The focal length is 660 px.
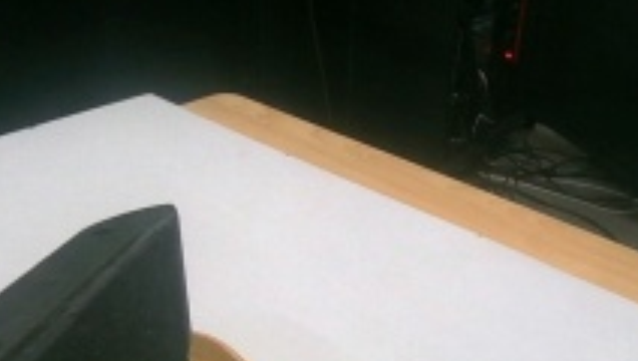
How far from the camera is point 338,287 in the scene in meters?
0.428

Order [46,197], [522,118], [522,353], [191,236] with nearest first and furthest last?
1. [522,353]
2. [191,236]
3. [46,197]
4. [522,118]

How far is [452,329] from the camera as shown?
1.279 ft

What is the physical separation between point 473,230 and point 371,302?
0.149 m

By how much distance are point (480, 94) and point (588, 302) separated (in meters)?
1.648

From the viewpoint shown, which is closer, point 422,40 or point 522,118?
point 422,40

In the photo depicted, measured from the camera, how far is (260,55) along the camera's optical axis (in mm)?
1590

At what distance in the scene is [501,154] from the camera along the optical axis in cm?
212.1

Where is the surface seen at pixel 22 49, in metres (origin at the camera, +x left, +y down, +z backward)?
(0.553, -0.247, -1.322)

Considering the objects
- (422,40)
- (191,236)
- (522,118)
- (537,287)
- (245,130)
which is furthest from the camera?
(522,118)

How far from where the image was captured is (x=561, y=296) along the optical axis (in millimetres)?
418

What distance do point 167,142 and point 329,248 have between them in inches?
8.66

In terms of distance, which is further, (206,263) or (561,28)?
(561,28)

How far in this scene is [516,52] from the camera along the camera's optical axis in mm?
2104

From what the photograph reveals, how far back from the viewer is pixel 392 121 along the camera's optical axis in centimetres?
166.4

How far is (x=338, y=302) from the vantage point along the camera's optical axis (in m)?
0.414

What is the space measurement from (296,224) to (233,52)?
48.54 inches

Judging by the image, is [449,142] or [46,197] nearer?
[46,197]

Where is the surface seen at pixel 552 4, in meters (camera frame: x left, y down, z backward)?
(-0.729, -0.552, -1.971)

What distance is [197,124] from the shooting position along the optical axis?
0.651m

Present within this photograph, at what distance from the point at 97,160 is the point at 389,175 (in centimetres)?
25.1

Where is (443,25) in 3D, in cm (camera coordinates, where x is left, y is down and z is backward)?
(-30.5, -37.6, -156.4)

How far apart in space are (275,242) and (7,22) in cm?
103.0
